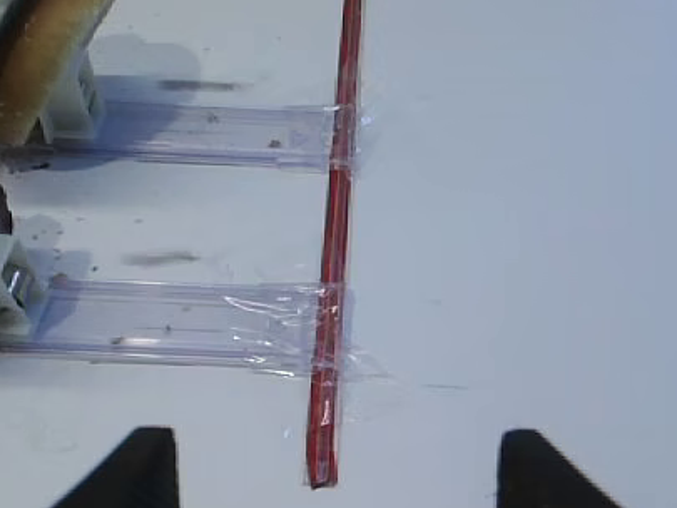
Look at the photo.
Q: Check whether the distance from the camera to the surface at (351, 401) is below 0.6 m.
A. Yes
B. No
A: A
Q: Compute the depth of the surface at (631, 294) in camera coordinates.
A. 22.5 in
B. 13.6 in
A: B
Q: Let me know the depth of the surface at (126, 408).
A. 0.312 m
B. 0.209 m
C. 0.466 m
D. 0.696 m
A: A
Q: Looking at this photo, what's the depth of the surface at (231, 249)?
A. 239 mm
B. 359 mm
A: B
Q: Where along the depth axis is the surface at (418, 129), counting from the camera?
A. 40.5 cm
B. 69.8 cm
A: A
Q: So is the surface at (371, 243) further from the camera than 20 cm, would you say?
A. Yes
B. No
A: A
